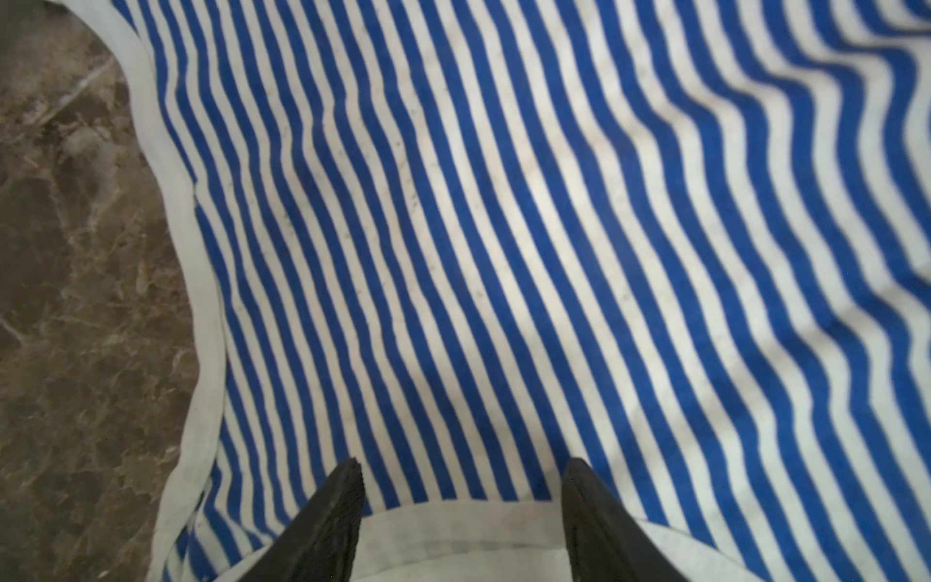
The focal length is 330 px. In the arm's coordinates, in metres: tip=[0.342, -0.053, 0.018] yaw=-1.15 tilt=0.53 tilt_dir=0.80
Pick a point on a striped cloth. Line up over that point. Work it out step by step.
Striped cloth: at (567, 229)
Where the gripper would land: (468, 458)
Gap right in the image ~ 0.030 m
Gap up in the image ~ 0.068 m
Image right, in the arm's axes = (cos(yaw), sin(yaw)) = (cos(-1.15), sin(-1.15)) = (0.408, -0.913)
Image up, in the arm's axes = (-sin(yaw), cos(yaw)) = (0.913, 0.408)
Move = gap right * image right + gap up * image up = 0.030 * (0.408, -0.913) + 0.068 * (0.913, 0.408) = (0.074, 0.000) m
New position = tip + move = (0.342, -0.053) + (0.074, 0.000) = (0.416, -0.053) m
Distance to move = sqrt(0.074**2 + 0.000**2) = 0.074 m
Lined up before the move (within 0.02 m)? 0.074 >= 0.02, so no
